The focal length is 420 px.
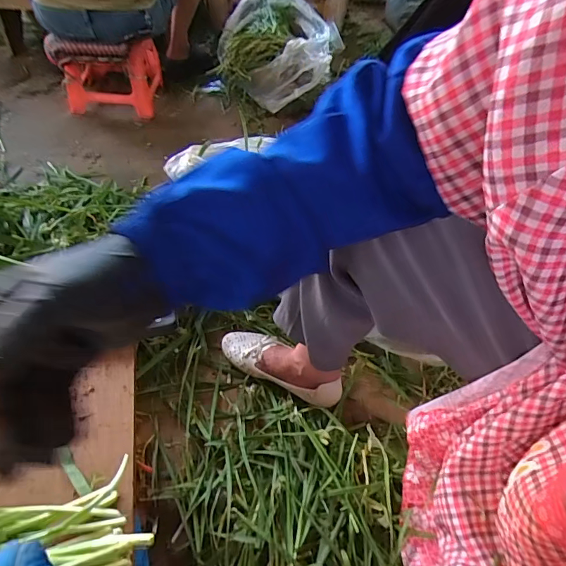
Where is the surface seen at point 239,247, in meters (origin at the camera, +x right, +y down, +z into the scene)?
(-0.026, -0.022, 0.255)

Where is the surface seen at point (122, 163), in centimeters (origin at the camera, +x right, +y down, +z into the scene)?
(-42.0, -31.3, 109.8)

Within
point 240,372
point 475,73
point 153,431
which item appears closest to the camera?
point 475,73

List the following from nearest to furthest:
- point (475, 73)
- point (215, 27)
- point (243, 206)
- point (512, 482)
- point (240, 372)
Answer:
1. point (475, 73)
2. point (243, 206)
3. point (512, 482)
4. point (240, 372)
5. point (215, 27)

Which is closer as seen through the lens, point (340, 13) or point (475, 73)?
point (475, 73)

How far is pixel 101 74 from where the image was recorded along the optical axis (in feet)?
4.456

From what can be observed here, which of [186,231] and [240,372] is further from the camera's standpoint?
[240,372]

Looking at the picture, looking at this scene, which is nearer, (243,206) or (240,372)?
(243,206)

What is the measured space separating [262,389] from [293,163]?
0.534 metres

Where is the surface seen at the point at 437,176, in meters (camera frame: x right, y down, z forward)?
(0.096, -0.066, 0.259)

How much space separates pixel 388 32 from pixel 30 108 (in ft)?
5.388

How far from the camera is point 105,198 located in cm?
86.8

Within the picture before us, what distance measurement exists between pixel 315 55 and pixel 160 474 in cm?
124.9

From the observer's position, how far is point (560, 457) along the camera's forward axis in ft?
1.063

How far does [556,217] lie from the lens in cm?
19.8

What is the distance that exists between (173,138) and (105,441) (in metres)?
1.012

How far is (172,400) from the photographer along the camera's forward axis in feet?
2.294

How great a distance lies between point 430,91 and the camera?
22.9 cm

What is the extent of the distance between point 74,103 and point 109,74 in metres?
0.178

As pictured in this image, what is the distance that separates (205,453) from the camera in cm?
64.7

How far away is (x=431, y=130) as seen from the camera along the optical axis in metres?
0.237

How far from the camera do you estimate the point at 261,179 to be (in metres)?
0.257

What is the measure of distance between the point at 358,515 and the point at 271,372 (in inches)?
9.77
